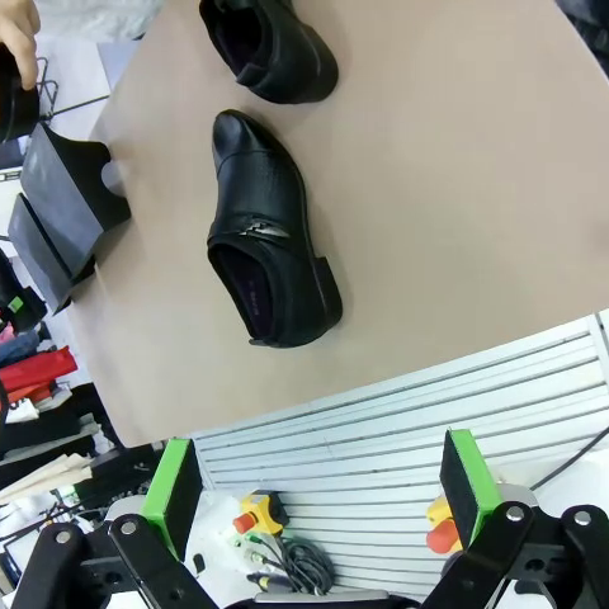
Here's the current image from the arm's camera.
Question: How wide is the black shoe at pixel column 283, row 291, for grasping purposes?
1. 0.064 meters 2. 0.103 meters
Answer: 2

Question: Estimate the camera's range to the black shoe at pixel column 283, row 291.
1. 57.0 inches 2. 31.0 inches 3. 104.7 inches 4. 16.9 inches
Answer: 4

